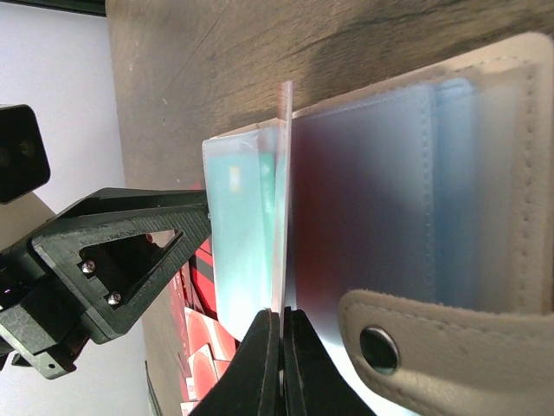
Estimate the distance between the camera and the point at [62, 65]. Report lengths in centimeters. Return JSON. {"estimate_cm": 62.2}
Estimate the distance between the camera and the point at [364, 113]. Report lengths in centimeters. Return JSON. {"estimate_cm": 9.1}
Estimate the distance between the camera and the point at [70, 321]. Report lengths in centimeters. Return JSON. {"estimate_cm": 16.8}
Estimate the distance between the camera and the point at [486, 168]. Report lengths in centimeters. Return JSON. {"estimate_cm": 6.6}
